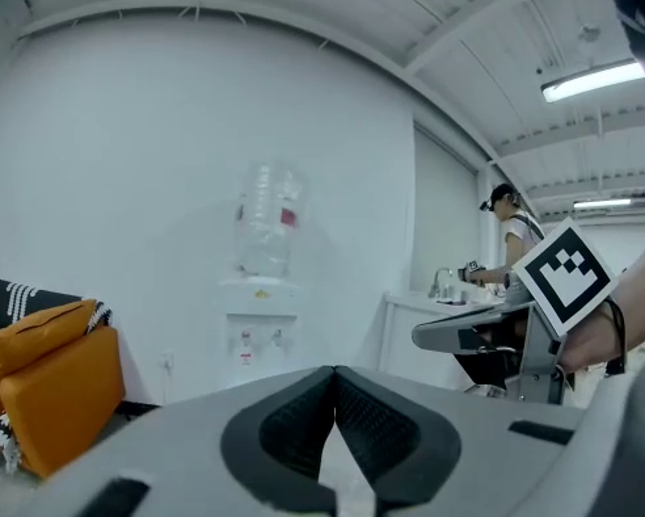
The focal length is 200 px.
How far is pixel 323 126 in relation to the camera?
1.18m

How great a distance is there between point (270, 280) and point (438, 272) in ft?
4.50

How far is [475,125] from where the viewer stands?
5.977 ft

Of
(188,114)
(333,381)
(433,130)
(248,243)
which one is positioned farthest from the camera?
(433,130)

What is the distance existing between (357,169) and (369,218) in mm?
339

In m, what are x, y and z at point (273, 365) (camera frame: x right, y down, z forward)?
(-0.189, 0.401, 0.677)

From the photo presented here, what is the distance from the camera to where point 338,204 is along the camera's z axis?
1197 millimetres

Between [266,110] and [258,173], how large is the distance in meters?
0.65

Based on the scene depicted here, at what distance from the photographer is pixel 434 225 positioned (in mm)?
1771

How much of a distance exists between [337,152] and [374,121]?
0.51 meters

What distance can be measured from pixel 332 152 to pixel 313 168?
0.611 feet

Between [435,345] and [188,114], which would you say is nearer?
[435,345]

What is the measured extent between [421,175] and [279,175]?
157.4 cm

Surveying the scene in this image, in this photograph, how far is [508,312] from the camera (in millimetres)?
123

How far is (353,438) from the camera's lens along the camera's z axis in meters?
0.08

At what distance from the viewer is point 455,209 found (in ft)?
6.51

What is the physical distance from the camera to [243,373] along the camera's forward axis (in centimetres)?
63.3

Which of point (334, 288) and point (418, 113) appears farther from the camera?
point (418, 113)

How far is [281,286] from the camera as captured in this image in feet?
2.22

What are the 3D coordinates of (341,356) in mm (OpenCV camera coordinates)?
(117, 621, 1164)

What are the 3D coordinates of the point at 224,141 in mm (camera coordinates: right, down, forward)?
(-537, -647, 952)

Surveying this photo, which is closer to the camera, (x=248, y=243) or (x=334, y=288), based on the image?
(x=248, y=243)

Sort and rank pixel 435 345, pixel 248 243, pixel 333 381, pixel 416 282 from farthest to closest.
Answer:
1. pixel 416 282
2. pixel 248 243
3. pixel 435 345
4. pixel 333 381
